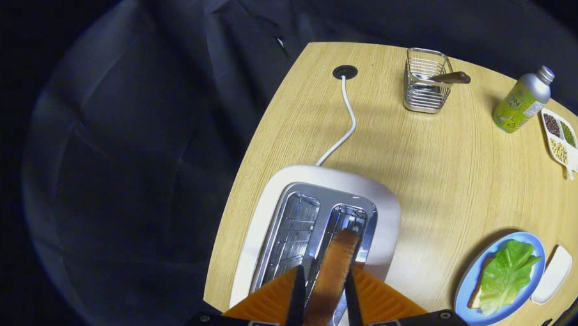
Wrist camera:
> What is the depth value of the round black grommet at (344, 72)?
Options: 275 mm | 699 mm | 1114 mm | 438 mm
438 mm
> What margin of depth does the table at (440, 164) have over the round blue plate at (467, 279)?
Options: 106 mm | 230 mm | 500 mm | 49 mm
106 mm
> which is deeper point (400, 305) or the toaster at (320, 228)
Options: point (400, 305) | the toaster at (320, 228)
the toaster at (320, 228)
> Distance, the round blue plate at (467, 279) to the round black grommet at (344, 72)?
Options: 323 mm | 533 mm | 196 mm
533 mm
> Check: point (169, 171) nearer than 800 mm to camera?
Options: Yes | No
Yes
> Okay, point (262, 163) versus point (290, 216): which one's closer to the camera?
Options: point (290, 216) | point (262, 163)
point (290, 216)
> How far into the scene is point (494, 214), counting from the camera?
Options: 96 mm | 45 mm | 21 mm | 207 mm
207 mm
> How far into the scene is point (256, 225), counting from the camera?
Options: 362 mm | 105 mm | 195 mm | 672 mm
195 mm
